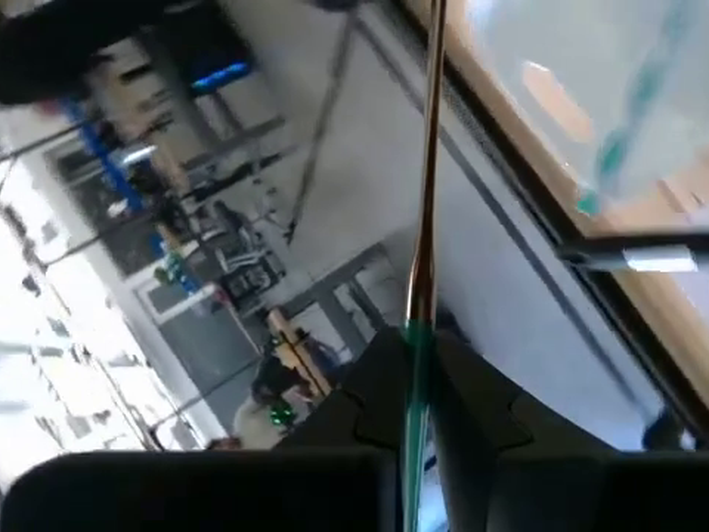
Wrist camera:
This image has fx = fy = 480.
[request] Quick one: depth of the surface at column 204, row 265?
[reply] 3.43 m
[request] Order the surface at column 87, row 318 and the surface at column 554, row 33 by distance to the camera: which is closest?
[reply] The surface at column 554, row 33
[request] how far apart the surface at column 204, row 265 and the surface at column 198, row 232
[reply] 0.23 m
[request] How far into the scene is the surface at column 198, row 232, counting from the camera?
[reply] 3.42 m
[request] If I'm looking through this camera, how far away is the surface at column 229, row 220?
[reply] 3.45 m
